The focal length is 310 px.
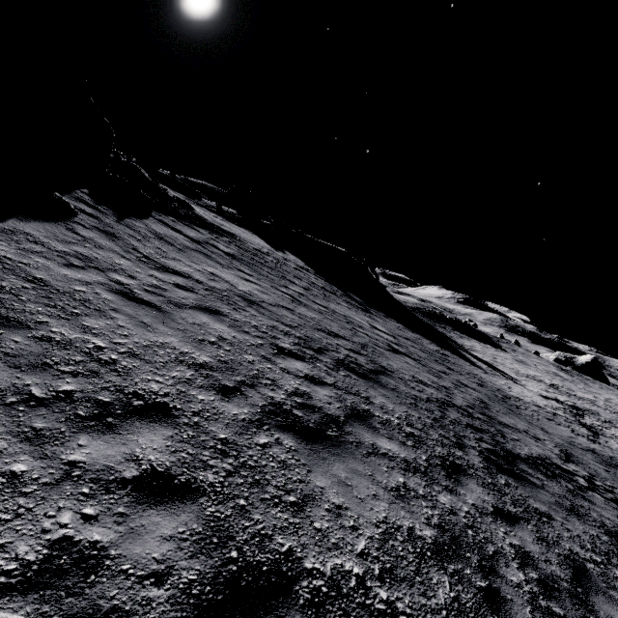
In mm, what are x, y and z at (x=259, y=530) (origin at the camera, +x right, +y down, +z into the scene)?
(-474, 2112, 2945)

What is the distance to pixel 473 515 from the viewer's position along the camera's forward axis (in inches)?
197

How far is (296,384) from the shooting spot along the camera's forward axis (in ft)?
20.1

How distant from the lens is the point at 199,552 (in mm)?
2516

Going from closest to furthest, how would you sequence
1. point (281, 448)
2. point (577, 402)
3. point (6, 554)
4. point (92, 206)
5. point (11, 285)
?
point (6, 554), point (281, 448), point (11, 285), point (92, 206), point (577, 402)

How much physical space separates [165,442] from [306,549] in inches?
70.9

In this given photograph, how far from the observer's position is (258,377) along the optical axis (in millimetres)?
5648

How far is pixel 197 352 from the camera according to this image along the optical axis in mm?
5371

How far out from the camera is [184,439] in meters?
3.50

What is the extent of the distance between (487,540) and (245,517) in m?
3.86

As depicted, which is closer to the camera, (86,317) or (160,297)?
(86,317)

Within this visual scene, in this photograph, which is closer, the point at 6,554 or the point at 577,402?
the point at 6,554

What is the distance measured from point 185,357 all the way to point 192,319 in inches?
65.4

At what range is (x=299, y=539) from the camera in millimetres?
3072

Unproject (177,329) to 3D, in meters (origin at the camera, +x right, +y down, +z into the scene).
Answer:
(-2.46, 0.39, 5.77)

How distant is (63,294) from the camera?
4.94 m

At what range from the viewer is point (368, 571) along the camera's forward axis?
3125 mm

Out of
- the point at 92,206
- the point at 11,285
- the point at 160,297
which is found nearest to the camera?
the point at 11,285

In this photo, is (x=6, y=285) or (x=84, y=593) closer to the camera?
(x=84, y=593)

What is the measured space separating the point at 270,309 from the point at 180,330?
4518 millimetres

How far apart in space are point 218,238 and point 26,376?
1618 centimetres

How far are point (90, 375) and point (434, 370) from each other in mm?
13832

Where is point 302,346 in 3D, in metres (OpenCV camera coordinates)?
(-0.17, 1.01, 8.41)
